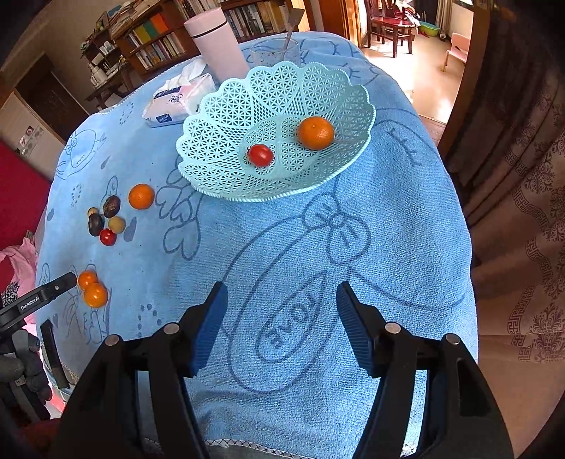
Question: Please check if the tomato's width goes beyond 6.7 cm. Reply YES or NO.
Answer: NO

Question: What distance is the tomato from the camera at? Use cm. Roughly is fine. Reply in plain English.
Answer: The tomato lies at roughly 22 cm from the camera.

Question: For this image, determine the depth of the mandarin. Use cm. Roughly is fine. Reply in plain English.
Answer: The mandarin sits 21 cm from the camera.

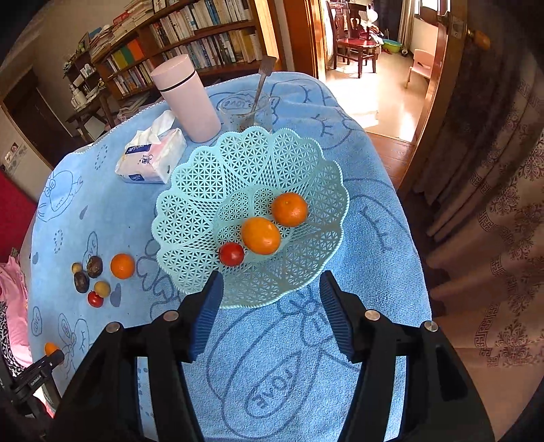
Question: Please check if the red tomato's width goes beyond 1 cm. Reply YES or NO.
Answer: YES

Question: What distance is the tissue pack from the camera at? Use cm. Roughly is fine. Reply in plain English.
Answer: The tissue pack lies at roughly 28 cm from the camera.

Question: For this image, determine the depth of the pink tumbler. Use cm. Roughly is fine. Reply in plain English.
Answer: The pink tumbler sits 26 cm from the camera.

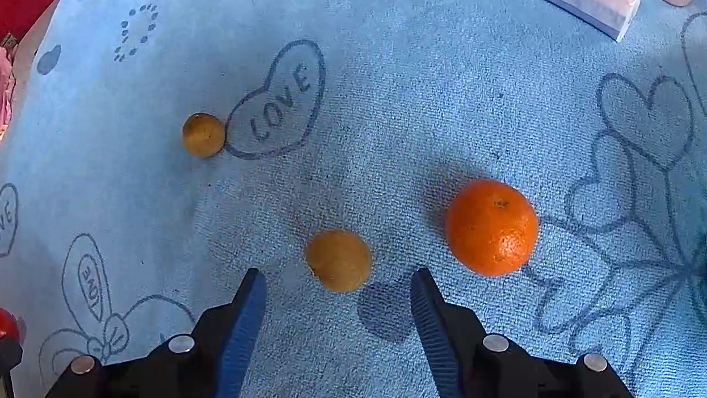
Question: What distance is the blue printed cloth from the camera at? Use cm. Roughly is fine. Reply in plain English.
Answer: The blue printed cloth lies at roughly 18 cm from the camera.

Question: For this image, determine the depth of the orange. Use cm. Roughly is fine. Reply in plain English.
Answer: The orange sits 12 cm from the camera.

